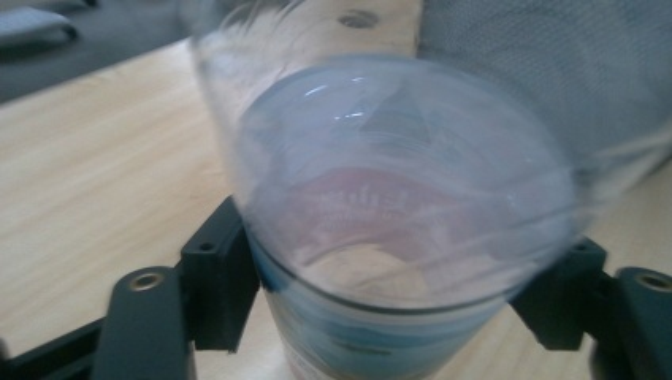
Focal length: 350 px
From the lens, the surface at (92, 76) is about 0.305 m away.
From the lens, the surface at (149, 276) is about 0.067 m away.
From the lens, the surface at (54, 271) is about 0.185 m away.
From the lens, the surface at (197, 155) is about 0.243 m away.
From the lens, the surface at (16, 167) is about 0.234 m away.
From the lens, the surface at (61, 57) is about 1.410 m away.
